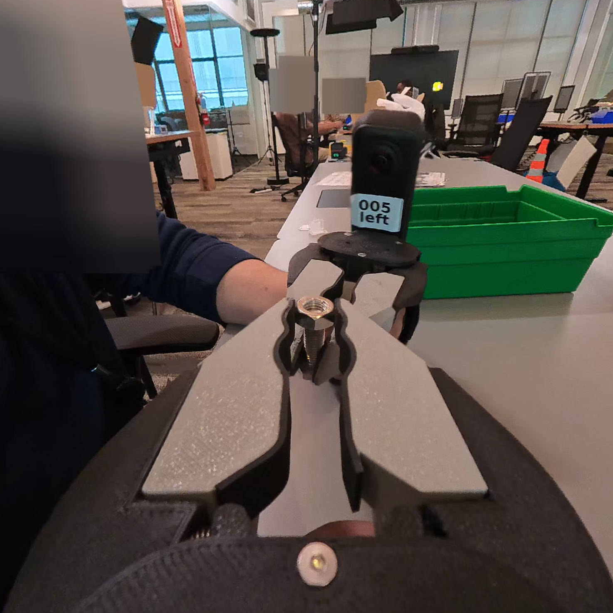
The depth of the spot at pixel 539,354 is 33.6 cm.
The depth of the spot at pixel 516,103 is 403.2 cm.
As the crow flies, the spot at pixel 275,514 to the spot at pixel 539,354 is 30.3 cm.
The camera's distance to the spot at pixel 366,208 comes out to 26.2 cm.
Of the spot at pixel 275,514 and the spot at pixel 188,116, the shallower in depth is the spot at pixel 275,514.
